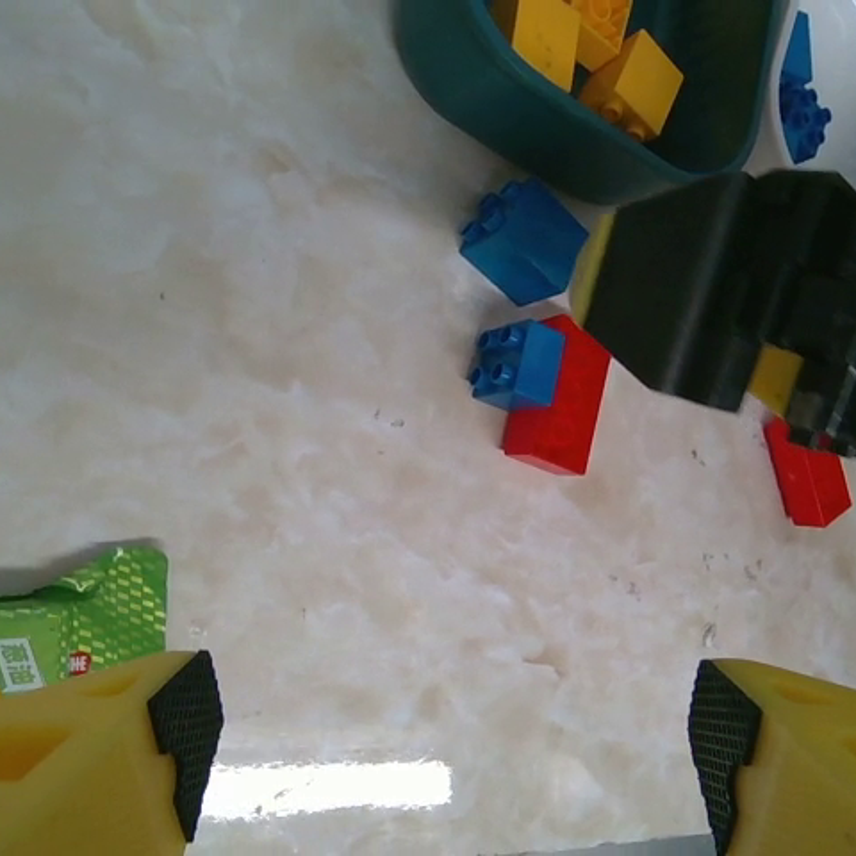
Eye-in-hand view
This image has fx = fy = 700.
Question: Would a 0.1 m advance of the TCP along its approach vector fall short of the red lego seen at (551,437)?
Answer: Yes

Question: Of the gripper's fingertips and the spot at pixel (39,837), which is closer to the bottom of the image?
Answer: The spot at pixel (39,837) is nearer the bottom of the image than the gripper's fingertips.

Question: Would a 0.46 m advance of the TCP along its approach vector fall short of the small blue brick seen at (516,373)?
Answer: No

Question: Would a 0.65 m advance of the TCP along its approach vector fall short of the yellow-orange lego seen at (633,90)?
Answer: No

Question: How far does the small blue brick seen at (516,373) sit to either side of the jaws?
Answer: Roughly 2.4 cm right for the small blue brick seen at (516,373).

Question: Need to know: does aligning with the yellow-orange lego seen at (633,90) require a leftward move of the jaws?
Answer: No

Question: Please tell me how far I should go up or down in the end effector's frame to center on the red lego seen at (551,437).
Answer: For the arm to point straight at the red lego seen at (551,437), its up/down shift in the end effector's frame is 5.9 cm down.

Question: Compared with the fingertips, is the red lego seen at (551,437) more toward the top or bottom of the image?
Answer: The red lego seen at (551,437) is closer to the top edge than the fingertips.

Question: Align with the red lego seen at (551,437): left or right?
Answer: It's right for the red lego seen at (551,437).

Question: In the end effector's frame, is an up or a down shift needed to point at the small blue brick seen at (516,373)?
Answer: In the end effector's frame, the vertical direction toward the small blue brick seen at (516,373) is down.

